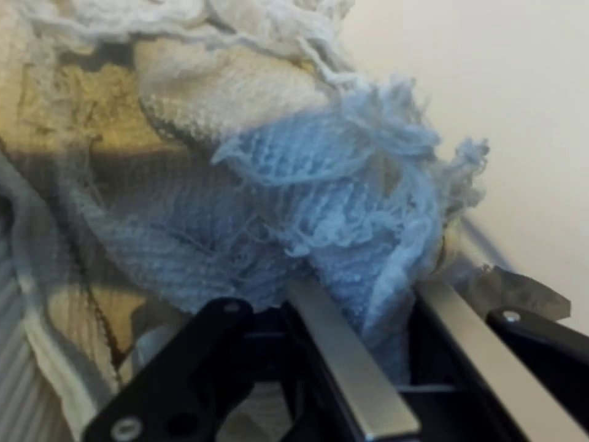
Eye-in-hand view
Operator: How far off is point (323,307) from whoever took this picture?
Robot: around 11.5 centimeters
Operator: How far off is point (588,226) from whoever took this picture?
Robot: around 21.8 centimeters
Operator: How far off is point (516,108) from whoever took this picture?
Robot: around 19.6 centimeters
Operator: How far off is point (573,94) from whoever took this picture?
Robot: around 19.5 centimeters
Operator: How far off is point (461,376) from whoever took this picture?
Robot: around 10.0 centimeters
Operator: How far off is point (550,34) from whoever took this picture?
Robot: around 18.6 centimeters
